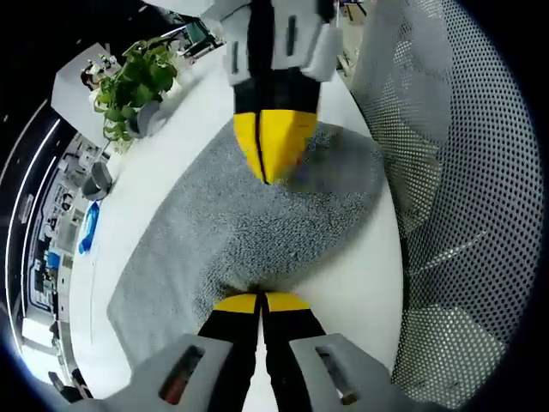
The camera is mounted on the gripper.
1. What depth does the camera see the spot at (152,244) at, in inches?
Around 7.2 in
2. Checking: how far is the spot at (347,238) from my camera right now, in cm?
Around 11.5 cm
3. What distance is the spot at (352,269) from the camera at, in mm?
Around 108 mm
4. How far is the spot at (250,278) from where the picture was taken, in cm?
Around 12.6 cm
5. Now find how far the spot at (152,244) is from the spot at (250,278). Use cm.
Around 14.0 cm
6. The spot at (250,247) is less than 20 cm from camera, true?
Yes
